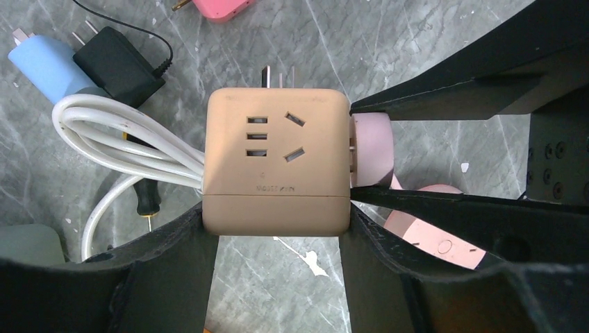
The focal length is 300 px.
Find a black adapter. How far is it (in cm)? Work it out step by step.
Pixel: (109, 59)
Edge pixels: (105, 90), (133, 47)
Size in the image = √((133 - 105)² + (90 - 47)²) = 51 px
True size ≈ 3.8 cm
Distance = focal length × true size / size in the image = 300 × 3.8 / 51 = 22.4 cm
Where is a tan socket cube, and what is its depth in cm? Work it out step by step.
Pixel: (276, 184)
Edge pixels: (275, 235), (277, 88)
Size in the image = √((277 - 275)² + (235 - 88)²) = 147 px
True size ≈ 5.6 cm
Distance = focal length × true size / size in the image = 300 × 5.6 / 147 = 11.4 cm
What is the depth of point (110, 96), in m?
0.221
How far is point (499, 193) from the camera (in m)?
0.306
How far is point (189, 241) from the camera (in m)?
0.096
